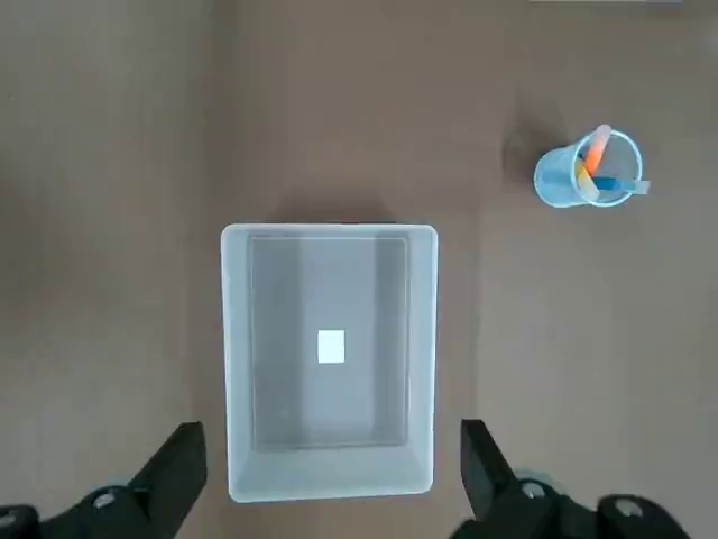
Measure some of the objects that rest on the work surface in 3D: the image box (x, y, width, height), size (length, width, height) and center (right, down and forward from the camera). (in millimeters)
white plastic tray: [221, 225, 217, 277], [325, 247, 89], [-33, 107, 550] mm

